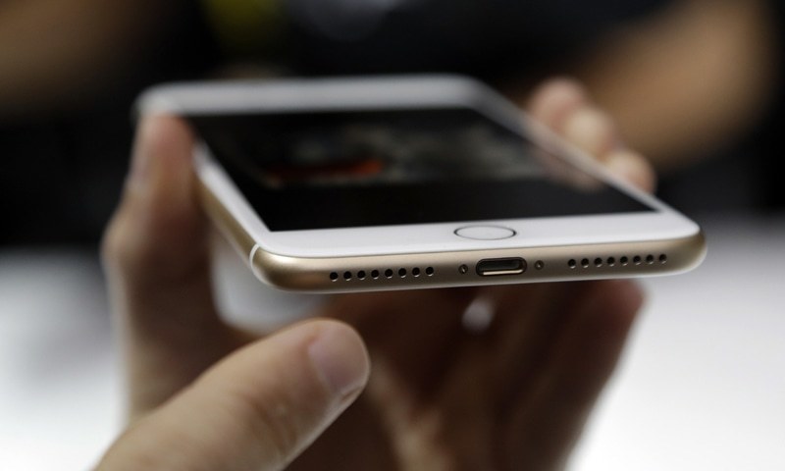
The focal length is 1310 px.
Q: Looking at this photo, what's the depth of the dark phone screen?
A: 26.6 centimeters from the camera.
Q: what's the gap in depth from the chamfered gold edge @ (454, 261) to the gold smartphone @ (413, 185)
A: Roughly 4.2 centimeters farther from the camera.
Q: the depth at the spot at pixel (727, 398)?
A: Around 32.4 centimeters.
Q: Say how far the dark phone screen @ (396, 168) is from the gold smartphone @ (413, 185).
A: Straight line: 1.5 centimeters.
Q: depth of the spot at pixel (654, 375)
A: Estimated at 33.4 centimeters.
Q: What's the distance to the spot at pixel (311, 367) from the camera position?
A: I'd estimate 20.8 centimeters.
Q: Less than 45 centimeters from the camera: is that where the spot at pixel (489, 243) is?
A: Yes.
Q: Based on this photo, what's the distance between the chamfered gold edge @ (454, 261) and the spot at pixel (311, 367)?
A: About 2.8 centimeters.
